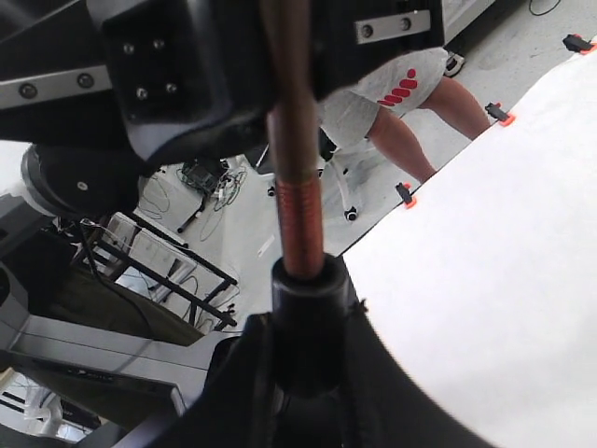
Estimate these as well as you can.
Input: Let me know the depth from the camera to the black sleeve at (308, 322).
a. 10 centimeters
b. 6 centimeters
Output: a
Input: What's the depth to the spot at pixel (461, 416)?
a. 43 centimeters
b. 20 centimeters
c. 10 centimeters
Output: a
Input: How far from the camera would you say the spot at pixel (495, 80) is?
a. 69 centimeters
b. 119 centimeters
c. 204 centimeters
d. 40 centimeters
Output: c
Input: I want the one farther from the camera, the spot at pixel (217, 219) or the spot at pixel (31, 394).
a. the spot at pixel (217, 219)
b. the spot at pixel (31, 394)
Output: a
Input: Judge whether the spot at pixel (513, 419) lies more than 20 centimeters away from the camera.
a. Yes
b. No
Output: a
